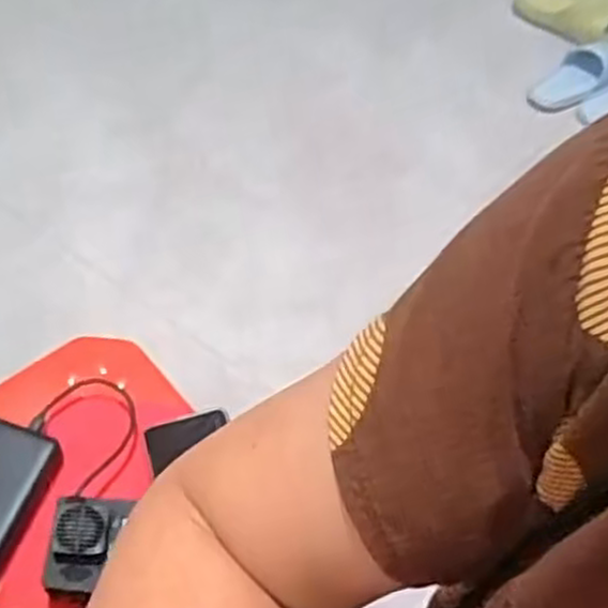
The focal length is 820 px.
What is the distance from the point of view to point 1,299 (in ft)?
4.294

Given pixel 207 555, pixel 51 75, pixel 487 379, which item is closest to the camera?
pixel 487 379

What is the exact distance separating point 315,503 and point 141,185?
1.387m

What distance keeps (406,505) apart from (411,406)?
3.1 cm

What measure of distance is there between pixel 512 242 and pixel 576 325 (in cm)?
3.3

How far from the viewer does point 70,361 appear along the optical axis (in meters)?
0.741

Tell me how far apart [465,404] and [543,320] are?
0.033m

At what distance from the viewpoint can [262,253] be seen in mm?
1534

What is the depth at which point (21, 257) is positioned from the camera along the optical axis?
4.490 feet

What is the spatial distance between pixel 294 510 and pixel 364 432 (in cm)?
3.6

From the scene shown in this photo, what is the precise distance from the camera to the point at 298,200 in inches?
65.05

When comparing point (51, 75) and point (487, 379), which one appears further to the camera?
point (51, 75)

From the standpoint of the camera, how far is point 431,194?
62.77 inches

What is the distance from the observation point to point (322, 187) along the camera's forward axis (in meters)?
1.677

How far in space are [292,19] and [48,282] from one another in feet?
3.966

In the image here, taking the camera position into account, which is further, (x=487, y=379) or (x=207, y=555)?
(x=207, y=555)

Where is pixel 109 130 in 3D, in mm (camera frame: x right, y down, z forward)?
(-411, -358, 1728)

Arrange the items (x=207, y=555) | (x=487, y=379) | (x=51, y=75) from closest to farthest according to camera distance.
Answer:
(x=487, y=379) < (x=207, y=555) < (x=51, y=75)

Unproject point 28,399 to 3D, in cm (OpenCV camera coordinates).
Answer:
(-25.0, 8.8, 72.0)

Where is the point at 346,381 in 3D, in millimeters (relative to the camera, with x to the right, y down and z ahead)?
(13, 26, 270)

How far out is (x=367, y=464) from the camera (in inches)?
9.95

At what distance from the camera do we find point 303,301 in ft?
4.546
